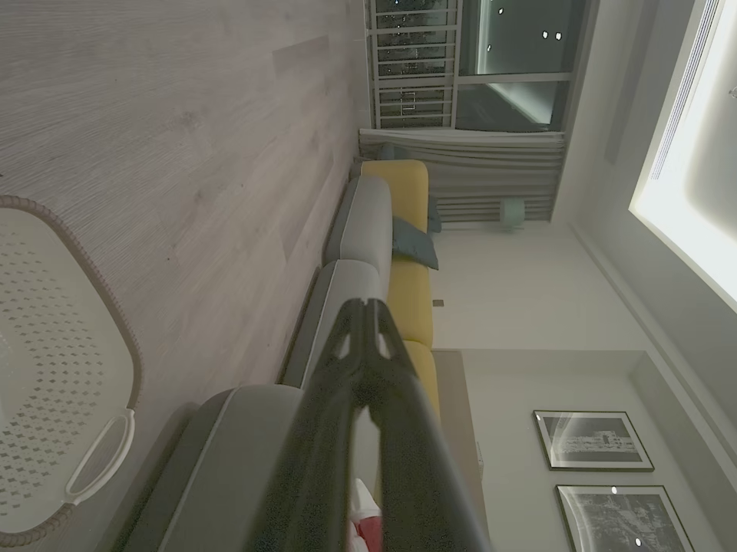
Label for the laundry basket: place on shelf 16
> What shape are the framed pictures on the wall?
The framed pictures are rectangular.
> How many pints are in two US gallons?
16 pints
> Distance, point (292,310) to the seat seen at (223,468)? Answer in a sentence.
A string stretched from point (292,310) to the seat seen at (223,468) would measure 1.00 metres.
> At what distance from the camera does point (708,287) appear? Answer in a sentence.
Looking through the camera, point (708,287) is about 2.71 metres away.
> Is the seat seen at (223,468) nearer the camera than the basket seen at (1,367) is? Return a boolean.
false
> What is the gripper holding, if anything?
Nothing
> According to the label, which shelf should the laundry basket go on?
Shelf 16
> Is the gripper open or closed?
Closed
